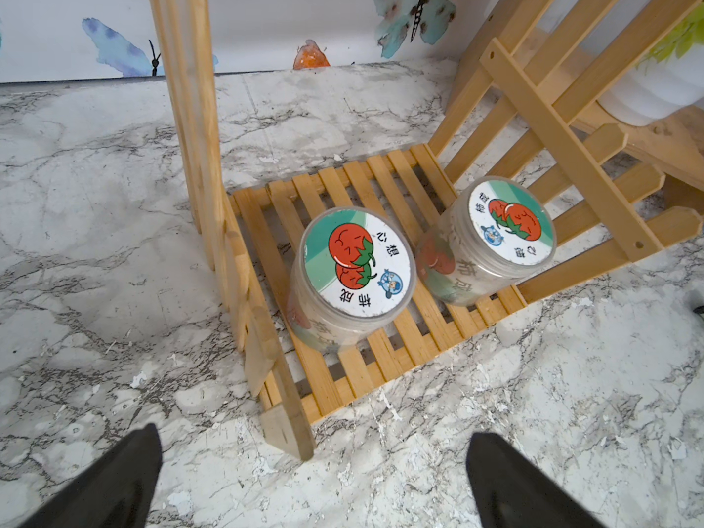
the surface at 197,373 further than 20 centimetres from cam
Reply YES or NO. YES.
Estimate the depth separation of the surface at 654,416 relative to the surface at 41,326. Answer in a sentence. The extra depth of the surface at 654,416 over the surface at 41,326 is 15.8 centimetres.
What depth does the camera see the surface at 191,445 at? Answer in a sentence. In this image, the depth of the surface at 191,445 is roughly 24.3 centimetres.
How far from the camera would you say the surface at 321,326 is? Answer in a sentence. The estimated depth of the surface at 321,326 from the camera is 23.0 centimetres.
